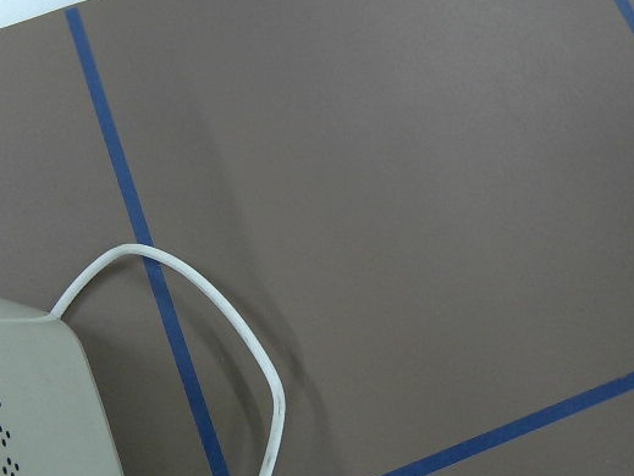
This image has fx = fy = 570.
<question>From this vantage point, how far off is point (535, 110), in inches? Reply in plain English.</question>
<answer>Point (535, 110) has a depth from the camera of 17 in.</answer>
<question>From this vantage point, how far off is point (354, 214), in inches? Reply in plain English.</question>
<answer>Point (354, 214) has a depth from the camera of 16 in.</answer>
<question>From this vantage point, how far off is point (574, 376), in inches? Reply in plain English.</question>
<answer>Point (574, 376) has a depth from the camera of 15 in.</answer>
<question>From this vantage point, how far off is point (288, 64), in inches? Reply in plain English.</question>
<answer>Point (288, 64) has a depth from the camera of 17 in.</answer>
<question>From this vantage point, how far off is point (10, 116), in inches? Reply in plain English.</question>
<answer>Point (10, 116) has a depth from the camera of 16 in.</answer>
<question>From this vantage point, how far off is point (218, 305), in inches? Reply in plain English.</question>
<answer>Point (218, 305) has a depth from the camera of 14 in.</answer>
